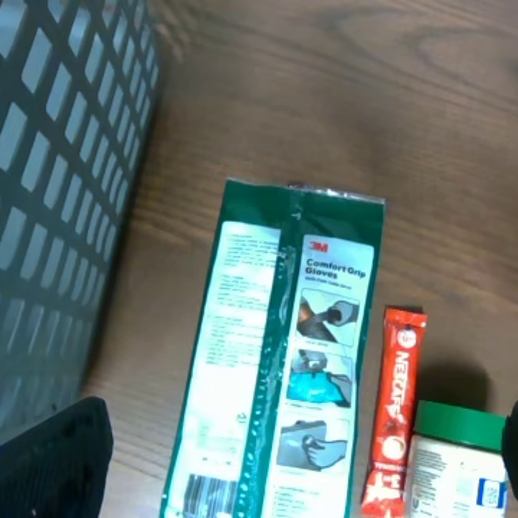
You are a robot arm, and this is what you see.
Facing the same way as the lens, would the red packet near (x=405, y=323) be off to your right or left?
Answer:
Right
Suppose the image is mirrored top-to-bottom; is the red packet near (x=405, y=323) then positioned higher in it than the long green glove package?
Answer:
No
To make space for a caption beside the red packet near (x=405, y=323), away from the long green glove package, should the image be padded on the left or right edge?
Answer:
Right
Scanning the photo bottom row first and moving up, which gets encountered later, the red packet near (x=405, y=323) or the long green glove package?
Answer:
The red packet
